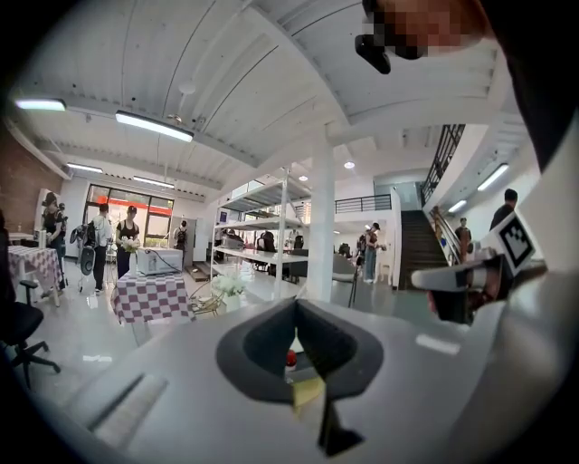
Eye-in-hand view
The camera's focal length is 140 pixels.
Question: Between point <204, 280> and point <270, 123>, which is further from where the shot was taken? Tell me briefly.
Answer: I'd go with point <204, 280>.

Question: Tell me how far it is between point <370, 270> and point <317, 236>. I need it in m. Roughly is fine. Tell me briefly.
Answer: It's about 2.5 m.

Question: What distance separates point <317, 236> from the camera? I need it in m. Roughly is fine. Tell me briefly.
Answer: That's 1.5 m.

Question: What distance separates point <344, 121> from the camera? I need it in m. Roughly is fine. Tell me briefly.
Answer: 1.3 m.

